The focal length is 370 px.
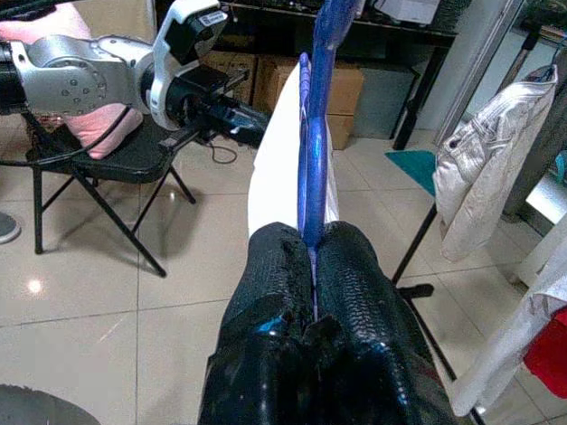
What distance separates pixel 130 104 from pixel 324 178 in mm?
308

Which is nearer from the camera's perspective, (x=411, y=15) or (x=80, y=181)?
(x=80, y=181)

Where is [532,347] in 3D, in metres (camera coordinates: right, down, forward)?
(0.451, 0.245, 0.656)

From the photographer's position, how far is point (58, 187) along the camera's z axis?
1366 millimetres

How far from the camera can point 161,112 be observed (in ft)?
1.010

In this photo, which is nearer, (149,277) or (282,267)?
(282,267)

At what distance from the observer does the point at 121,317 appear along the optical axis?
1041mm

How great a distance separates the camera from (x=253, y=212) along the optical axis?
0.139 m

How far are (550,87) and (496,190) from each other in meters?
0.209

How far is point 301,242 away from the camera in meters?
0.085

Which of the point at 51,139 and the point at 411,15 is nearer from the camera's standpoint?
the point at 51,139

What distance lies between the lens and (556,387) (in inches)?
24.60

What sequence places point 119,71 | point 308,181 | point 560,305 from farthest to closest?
point 560,305
point 119,71
point 308,181

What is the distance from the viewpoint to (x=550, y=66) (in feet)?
2.331

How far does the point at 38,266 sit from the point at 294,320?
132.9cm

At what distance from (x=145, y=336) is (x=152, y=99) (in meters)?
0.874

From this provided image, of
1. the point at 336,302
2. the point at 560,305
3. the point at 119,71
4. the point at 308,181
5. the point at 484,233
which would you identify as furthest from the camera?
the point at 484,233

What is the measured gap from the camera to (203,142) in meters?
0.323

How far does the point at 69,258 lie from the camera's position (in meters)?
1.170

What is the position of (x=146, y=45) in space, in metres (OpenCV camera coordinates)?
(-0.123, -0.149, 0.320)

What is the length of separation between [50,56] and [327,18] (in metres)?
0.303

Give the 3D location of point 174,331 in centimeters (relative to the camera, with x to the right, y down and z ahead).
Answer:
(-31.0, 33.8, 102.4)

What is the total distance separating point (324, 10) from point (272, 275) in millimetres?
57
